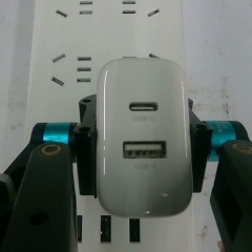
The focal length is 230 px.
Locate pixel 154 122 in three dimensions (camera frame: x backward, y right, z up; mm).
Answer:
(-84, 10, 1)

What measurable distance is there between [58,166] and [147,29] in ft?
0.321

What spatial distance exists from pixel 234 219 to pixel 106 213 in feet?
0.204

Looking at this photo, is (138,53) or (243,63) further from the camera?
(243,63)

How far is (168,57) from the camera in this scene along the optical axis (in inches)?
5.03

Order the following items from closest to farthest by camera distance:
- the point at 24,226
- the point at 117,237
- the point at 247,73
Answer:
the point at 24,226
the point at 117,237
the point at 247,73

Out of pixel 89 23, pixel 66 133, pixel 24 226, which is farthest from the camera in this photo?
pixel 89 23

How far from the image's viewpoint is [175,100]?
0.281 feet

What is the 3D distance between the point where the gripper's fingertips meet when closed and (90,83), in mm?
39

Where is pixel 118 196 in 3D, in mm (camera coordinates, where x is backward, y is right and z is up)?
(-81, -3, -25)

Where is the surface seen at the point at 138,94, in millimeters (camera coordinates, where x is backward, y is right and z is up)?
(-86, 4, 12)

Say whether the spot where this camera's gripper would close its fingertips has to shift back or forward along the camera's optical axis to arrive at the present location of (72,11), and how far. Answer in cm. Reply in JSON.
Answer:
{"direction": "forward", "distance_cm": 1.9}

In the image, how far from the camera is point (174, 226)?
4.38 inches

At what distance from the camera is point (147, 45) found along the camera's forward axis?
12.9cm

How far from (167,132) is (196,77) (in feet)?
0.295

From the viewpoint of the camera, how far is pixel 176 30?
0.430ft

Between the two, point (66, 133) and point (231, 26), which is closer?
point (66, 133)

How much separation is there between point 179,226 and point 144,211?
1.62 inches

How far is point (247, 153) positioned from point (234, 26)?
0.423 ft

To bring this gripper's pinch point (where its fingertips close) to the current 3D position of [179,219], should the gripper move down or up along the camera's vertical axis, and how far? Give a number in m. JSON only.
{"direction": "down", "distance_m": 0.039}

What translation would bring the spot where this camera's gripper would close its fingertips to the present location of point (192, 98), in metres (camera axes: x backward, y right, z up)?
(-0.043, 0.041, 0.025)

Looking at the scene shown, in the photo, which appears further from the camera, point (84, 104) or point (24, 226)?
point (84, 104)

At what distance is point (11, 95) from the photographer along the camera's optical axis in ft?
0.496

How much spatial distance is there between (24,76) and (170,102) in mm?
113

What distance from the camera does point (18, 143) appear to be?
0.477ft

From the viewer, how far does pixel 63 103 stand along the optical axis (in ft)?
0.397

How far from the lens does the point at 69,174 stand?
0.064 metres
